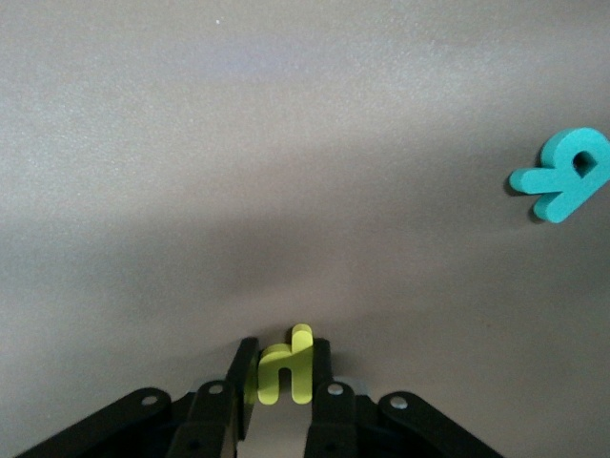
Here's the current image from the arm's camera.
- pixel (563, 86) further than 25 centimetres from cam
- No.
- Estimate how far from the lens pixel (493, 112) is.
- Approx. 14 centimetres.
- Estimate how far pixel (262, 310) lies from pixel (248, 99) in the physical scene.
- Approx. 8 centimetres.
